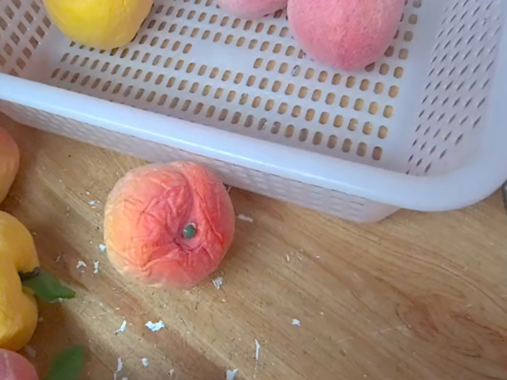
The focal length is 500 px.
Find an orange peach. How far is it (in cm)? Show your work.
Pixel: (167, 218)
Endpoints: (103, 225), (235, 225)
Size in pixels = 235 - 103 = 132 px
Actual size ≈ 7.1 cm
Depth = focal length * actual size / size in pixels = 500 * 7.1 / 132 = 26.9 cm
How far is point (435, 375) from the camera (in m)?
0.259
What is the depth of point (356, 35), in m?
0.301
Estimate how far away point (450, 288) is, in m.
0.277
